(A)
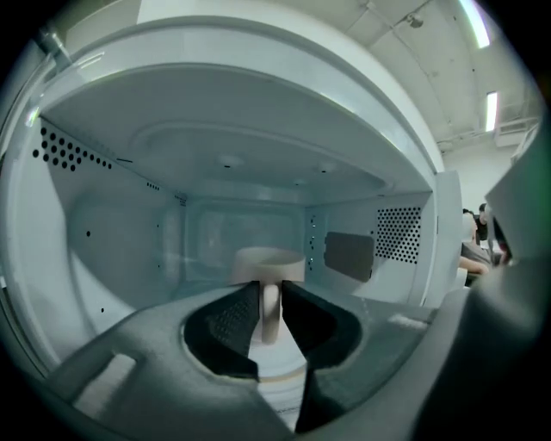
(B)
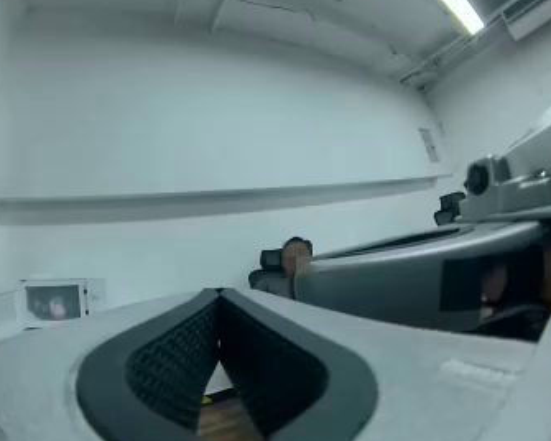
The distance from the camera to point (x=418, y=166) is 128 inches.
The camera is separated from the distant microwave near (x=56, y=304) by 38 inches.
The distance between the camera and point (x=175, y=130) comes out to 61 inches.
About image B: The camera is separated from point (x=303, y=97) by 90 inches.
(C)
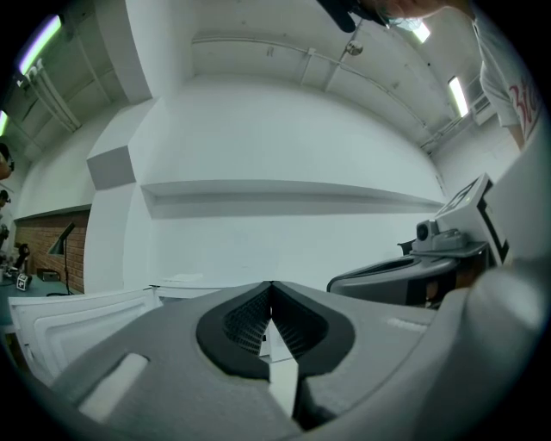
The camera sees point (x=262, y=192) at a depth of 32 inches.
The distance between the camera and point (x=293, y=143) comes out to 31 inches.
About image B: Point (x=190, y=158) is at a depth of 62 inches.
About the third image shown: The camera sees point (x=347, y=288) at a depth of 4 inches.
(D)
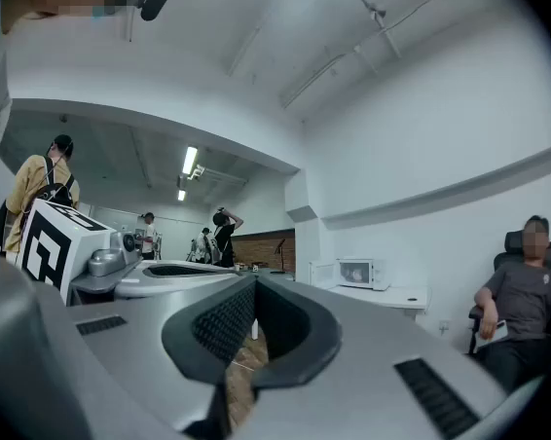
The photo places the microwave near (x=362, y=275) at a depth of 47 inches.
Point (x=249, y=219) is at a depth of 131 inches.
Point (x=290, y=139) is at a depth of 73 inches.
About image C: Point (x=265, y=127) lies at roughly 31 inches from the camera.
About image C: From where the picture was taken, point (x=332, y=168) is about 31 inches away.
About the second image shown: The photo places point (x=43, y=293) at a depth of 36 inches.
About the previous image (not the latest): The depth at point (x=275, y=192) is 32 inches.
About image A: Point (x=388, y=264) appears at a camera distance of 5 inches.
